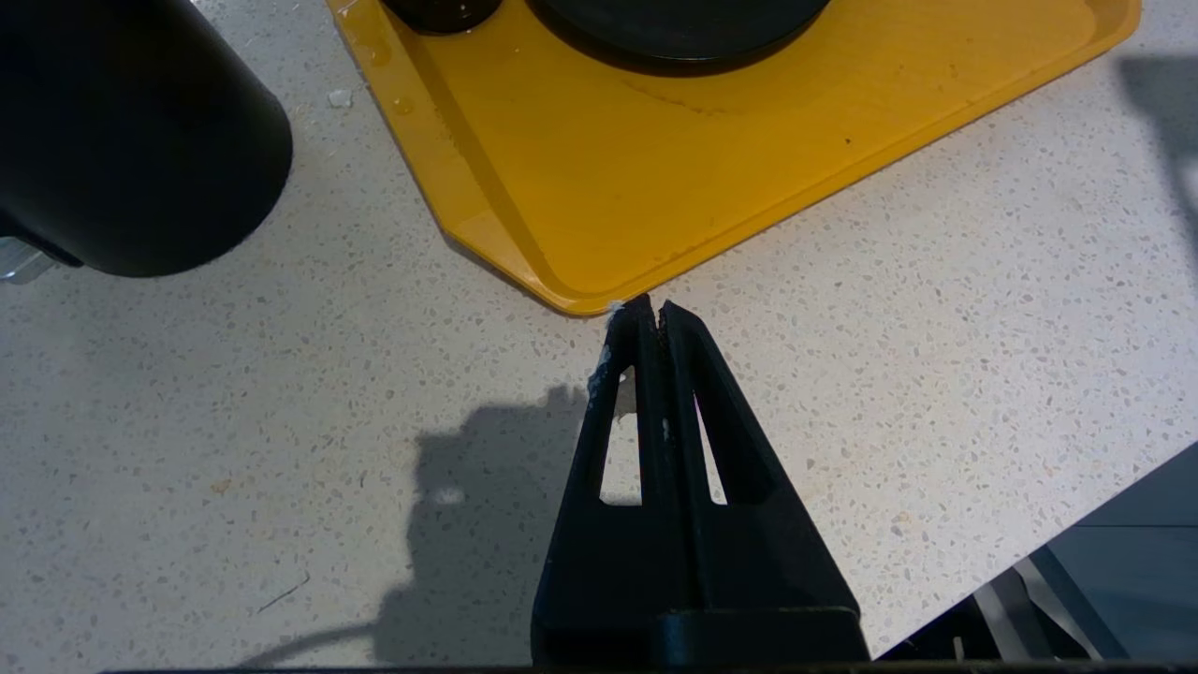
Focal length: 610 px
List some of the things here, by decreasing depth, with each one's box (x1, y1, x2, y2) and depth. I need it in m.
yellow tray: [328, 0, 1141, 315], 0.322 m
black cylindrical container: [0, 0, 292, 276], 0.250 m

